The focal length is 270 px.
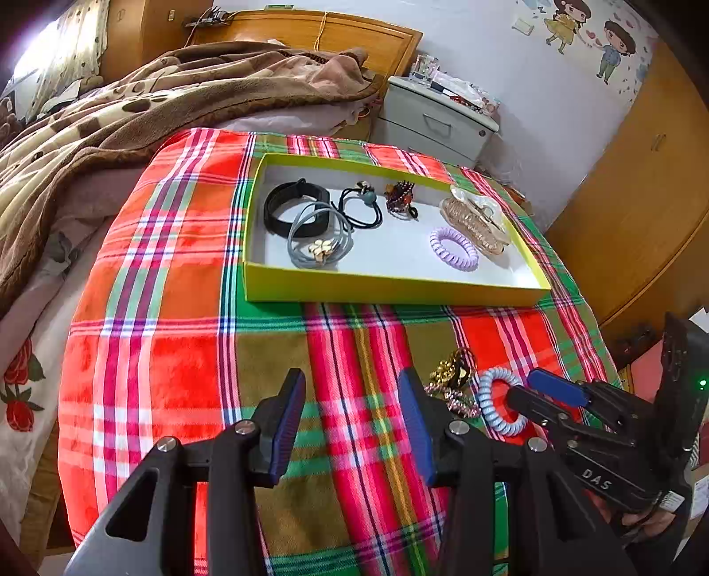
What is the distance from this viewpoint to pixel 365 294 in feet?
0.575

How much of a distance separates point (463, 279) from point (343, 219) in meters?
0.119

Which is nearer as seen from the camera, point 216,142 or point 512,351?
point 512,351

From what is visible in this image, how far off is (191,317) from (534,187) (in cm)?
152.7

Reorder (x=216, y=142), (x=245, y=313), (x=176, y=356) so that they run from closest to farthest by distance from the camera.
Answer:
(x=176, y=356) → (x=245, y=313) → (x=216, y=142)

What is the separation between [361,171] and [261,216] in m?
0.117

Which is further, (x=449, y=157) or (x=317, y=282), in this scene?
(x=449, y=157)

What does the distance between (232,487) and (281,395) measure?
46mm

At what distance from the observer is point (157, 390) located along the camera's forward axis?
114mm

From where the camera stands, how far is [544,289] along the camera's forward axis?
0.213m

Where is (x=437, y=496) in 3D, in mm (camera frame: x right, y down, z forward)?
(50, 110, 123)

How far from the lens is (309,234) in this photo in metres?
0.203

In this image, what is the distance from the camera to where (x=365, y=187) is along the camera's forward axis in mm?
253

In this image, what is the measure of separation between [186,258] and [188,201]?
71mm

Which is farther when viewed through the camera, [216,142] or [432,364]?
[216,142]

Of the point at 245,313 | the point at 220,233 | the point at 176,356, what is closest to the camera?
the point at 176,356

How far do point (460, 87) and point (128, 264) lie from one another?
116.0 cm

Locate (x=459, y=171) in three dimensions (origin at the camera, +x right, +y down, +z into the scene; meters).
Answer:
(0.188, -0.231, 0.404)

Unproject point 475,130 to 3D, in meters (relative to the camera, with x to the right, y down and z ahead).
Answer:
(0.412, -0.576, 0.695)

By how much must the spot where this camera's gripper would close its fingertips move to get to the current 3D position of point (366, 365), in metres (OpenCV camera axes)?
(0.010, 0.002, 0.031)

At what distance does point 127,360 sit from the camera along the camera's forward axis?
0.115 meters

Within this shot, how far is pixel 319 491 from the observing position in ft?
0.372

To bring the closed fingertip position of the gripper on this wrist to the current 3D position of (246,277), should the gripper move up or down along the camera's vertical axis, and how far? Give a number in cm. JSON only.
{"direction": "up", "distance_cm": 5.0}

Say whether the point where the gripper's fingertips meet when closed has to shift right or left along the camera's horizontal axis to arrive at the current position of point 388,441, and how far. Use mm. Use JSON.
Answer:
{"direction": "right", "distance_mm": 21}

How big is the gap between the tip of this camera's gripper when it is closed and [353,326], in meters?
0.047

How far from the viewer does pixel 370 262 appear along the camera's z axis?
209mm

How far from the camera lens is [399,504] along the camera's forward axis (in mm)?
118
